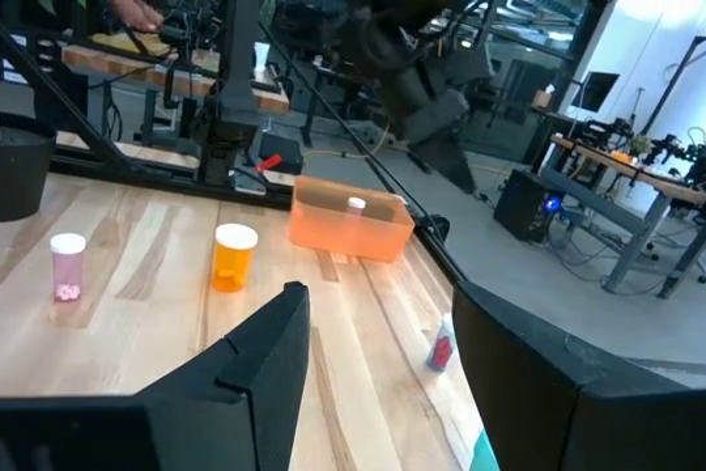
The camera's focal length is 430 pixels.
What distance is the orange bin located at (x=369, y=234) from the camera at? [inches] 24.2 in
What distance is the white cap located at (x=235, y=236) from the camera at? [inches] 18.3 in
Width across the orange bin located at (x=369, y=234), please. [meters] 0.174 m
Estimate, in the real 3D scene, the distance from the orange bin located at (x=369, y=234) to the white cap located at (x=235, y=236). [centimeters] 21.3 cm
